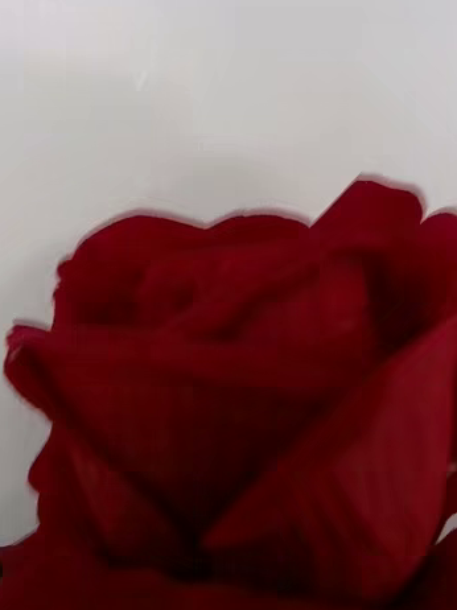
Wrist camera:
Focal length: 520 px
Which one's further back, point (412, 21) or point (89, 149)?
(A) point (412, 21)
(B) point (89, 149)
(A)
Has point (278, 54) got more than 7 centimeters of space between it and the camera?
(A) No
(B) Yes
(B)
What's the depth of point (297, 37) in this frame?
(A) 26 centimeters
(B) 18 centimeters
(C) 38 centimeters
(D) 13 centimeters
(D)
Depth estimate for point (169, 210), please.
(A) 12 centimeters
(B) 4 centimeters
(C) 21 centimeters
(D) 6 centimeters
(A)
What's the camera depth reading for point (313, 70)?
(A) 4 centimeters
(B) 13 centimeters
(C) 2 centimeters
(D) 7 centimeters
(B)
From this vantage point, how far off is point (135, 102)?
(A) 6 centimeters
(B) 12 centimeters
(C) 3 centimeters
(B)
